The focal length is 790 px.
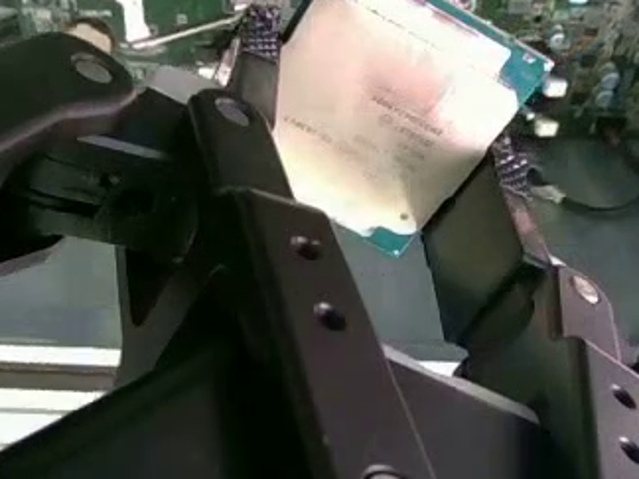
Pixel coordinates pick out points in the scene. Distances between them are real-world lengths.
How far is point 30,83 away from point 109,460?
50 millimetres

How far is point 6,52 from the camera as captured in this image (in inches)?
3.74

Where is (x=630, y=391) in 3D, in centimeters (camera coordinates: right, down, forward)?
(3.7, 1.8, 9.6)

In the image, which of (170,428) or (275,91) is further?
(275,91)

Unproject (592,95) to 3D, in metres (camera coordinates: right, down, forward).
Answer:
(0.122, -0.064, 0.347)

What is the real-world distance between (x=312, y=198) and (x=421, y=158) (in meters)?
0.02

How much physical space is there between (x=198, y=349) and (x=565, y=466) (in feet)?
0.13

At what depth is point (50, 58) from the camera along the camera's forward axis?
9.9 centimetres

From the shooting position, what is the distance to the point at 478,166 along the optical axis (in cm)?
15.0

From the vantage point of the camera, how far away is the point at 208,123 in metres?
0.10

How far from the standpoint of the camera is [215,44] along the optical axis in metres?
0.33

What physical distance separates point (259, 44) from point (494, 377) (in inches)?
2.65

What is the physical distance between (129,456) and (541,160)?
1.022 ft

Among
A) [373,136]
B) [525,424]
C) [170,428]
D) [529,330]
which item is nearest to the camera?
[170,428]

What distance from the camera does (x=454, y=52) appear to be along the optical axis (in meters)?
0.14

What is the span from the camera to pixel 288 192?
0.10m

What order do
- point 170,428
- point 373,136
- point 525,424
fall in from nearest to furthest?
point 170,428
point 525,424
point 373,136

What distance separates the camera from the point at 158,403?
70 millimetres

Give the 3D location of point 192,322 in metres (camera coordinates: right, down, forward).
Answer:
(-0.015, 0.009, 0.091)

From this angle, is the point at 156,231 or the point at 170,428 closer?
the point at 170,428

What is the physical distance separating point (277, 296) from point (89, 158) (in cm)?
3.6

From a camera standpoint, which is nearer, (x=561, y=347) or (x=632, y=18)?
(x=561, y=347)

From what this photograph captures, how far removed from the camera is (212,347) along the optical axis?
0.08 metres
